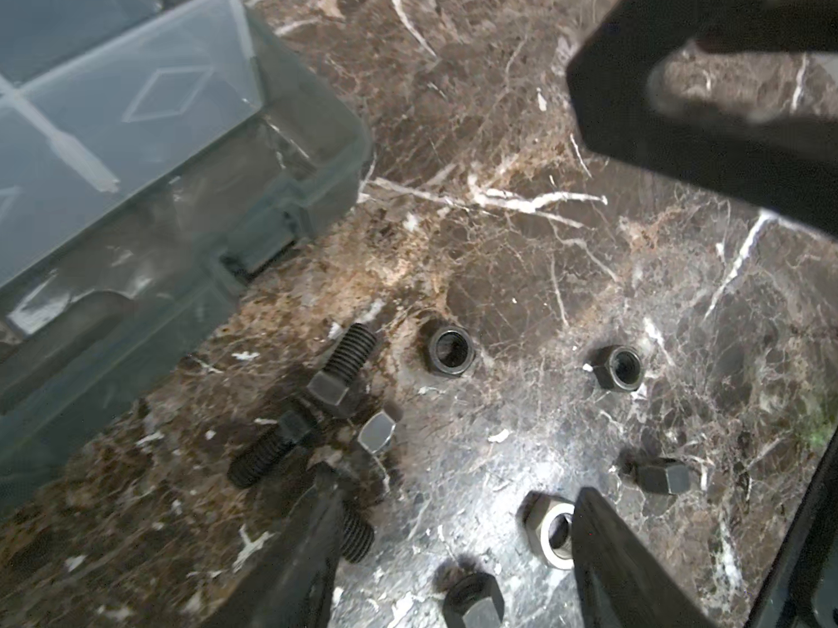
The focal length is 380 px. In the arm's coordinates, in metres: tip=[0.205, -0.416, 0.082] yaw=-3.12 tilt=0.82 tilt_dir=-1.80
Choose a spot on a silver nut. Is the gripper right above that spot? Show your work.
Silver nut: at (553, 534)
Spot straight below the gripper: (413, 477)
Gap right in the image ≈ 0.062 m
Gap up in the image ≈ -0.023 m
Image right, in the arm's axes = (cos(yaw), sin(yaw)) = (cos(-3.12), sin(-3.12)) = (-1.000, -0.022)
Image up, in the arm's axes = (-sin(yaw), cos(yaw)) = (0.022, -1.000)
Move = gap right × image right + gap up × image up = 0.062 × (-1.000, -0.022) + (-0.023) × (0.022, -1.000) = (-0.063, 0.022) m
Goal = tip + move = (0.205, -0.416) + (-0.063, 0.022) = (0.142, -0.394) m
Length of the move = √((-0.063)² + 0.022²) = 0.067 m
Lined up (within 0.02 m)? 0.067 ≥ 0.02, so no
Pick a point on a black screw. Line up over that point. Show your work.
Black screw: at (355, 534)
Spot straight below the gripper: (413, 477)
Gap right in the image ≈ -0.022 m
Gap up in the image ≈ -0.016 m
Image right, in the arm's axes = (cos(yaw), sin(yaw)) = (cos(-3.12), sin(-3.12)) = (-1.000, -0.022)
Image up, in the arm's axes = (-sin(yaw), cos(yaw)) = (0.022, -1.000)
Move = gap right × image right + gap up × image up = -0.022 × (-1.000, -0.022) + (-0.016) × (0.022, -1.000) = (0.022, 0.016) m
Goal = tip + move = (0.205, -0.416) + (0.022, 0.016) = (0.227, -0.400) m
Length of the move = √(0.022² + 0.016²) = 0.027 m
Lined up already (within 0.02 m)? 0.027 ≥ 0.02, so no
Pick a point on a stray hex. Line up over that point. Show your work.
Stray hex: at (663, 477)
Spot straight below the gripper: (413, 477)
Gap right in the image ≈ 0.109 m
Gap up in the image ≈ -0.001 m
Image right, in the arm's axes = (cos(yaw), sin(yaw)) = (cos(-3.12), sin(-3.12)) = (-1.000, -0.022)
Image up, in the arm's axes = (-sin(yaw), cos(yaw)) = (0.022, -1.000)
Move = gap right × image right + gap up × image up = 0.109 × (-1.000, -0.022) + (-0.001) × (0.022, -1.000) = (-0.109, -0.001) m
Goal = tip + move = (0.205, -0.416) + (-0.109, -0.001) = (0.096, -0.417) m
Length of the move = √((-0.109)² + (-0.001)²) = 0.109 m
Lined up already (within 0.02 m)? 0.109 ≥ 0.02, so no
